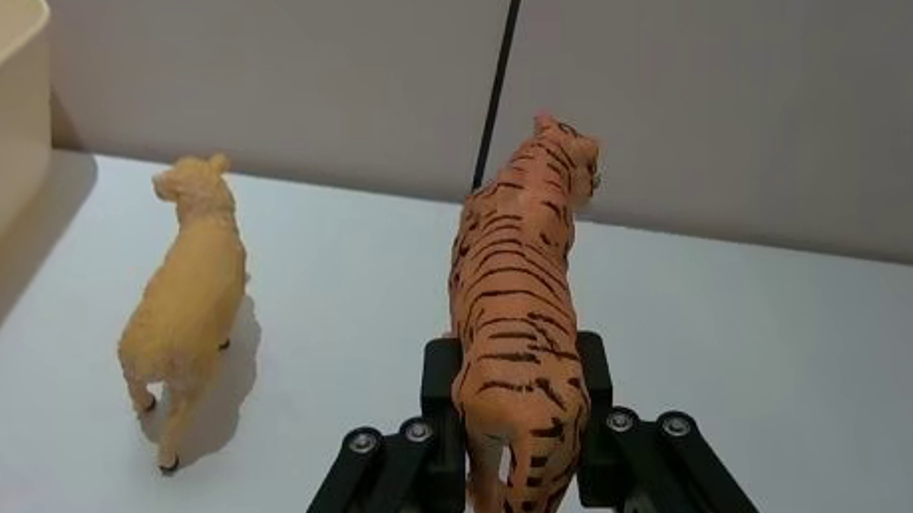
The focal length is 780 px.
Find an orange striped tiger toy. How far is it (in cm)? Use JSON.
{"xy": [526, 295], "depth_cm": 15.9}
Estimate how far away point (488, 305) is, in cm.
15.9
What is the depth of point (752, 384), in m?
0.352
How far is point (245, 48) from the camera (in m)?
0.374
